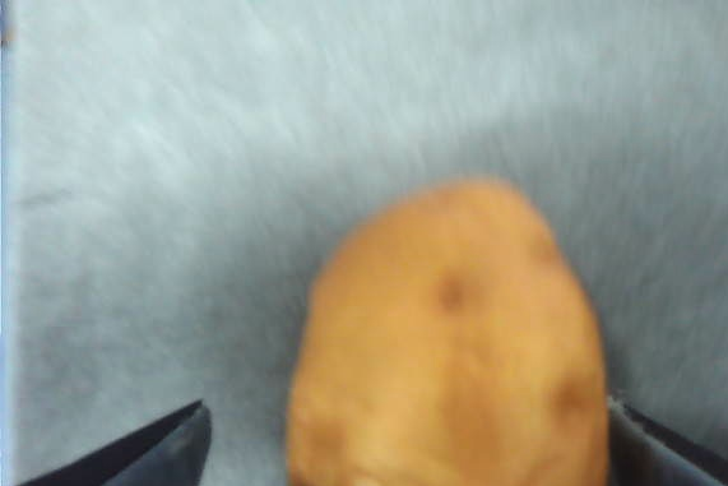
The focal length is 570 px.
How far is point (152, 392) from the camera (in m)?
0.160
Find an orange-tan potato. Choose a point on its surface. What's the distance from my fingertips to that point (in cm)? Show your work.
Where the fingertips would meet: at (417, 415), depth ≈ 13.4 cm
Orange-tan potato: at (448, 410), depth ≈ 9.0 cm
Forward = object depth − fingertip depth = 9.0 − 13.4 = -4.4 cm
Right of the fingertips ≈ 0.5 cm
Down from the fingertips ≈ -0.9 cm
Straight-line distance = √(forward² + right² + down²) = √((-4.4)² + 0.5² + (-0.9)²) = 4.5 cm
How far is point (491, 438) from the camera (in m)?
0.089
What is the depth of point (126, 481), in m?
0.095
